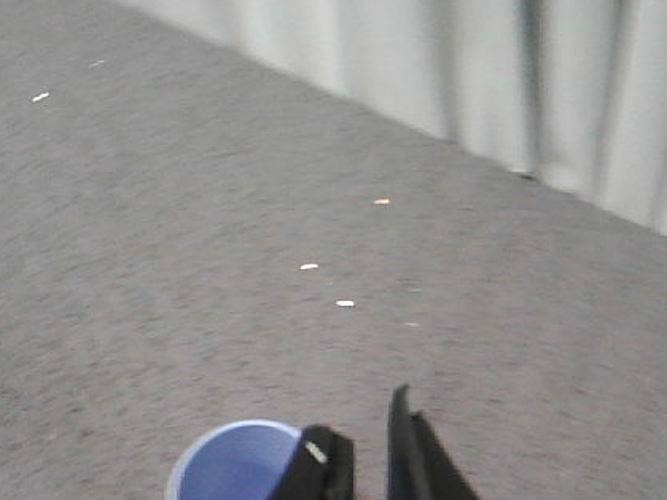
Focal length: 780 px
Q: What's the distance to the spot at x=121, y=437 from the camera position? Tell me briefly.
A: Its depth is about 521 mm.
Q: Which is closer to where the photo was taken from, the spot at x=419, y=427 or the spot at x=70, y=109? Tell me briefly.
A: The spot at x=419, y=427 is the nearer one.
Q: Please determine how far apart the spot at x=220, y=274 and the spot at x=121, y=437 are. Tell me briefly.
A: roughly 151 mm
